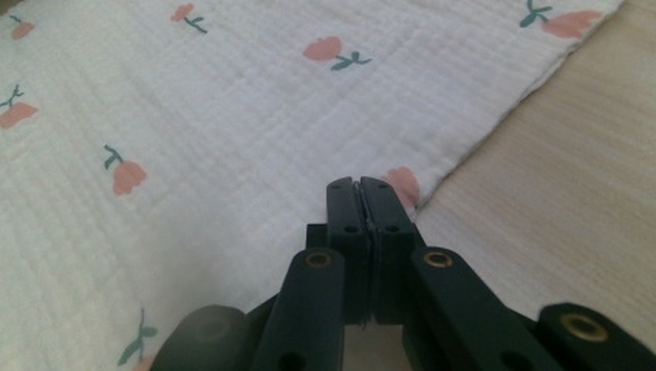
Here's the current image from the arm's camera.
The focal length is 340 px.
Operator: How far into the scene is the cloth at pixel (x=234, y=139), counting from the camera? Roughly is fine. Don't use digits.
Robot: twelve centimetres
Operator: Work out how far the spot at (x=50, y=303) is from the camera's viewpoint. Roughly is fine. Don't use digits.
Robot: ten centimetres
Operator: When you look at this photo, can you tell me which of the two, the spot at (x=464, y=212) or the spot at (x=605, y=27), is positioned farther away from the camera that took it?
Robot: the spot at (x=605, y=27)
